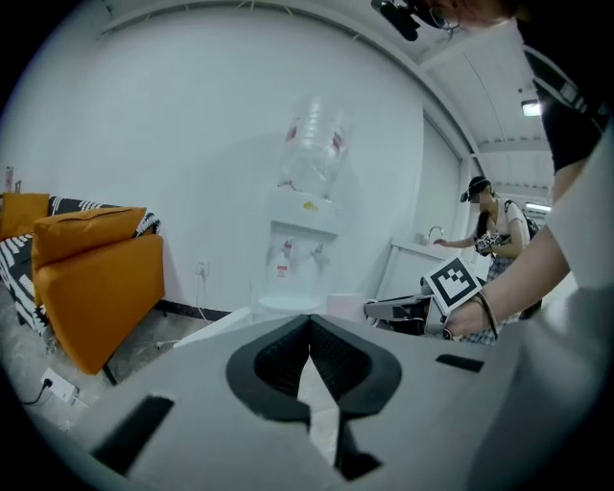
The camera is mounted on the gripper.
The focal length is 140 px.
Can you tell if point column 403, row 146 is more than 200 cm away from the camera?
No
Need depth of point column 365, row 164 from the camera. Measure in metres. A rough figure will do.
0.89
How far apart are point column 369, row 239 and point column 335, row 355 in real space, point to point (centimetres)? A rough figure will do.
106
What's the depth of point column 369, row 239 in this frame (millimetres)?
1028
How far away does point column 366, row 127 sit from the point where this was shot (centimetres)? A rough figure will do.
84
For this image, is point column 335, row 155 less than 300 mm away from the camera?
No
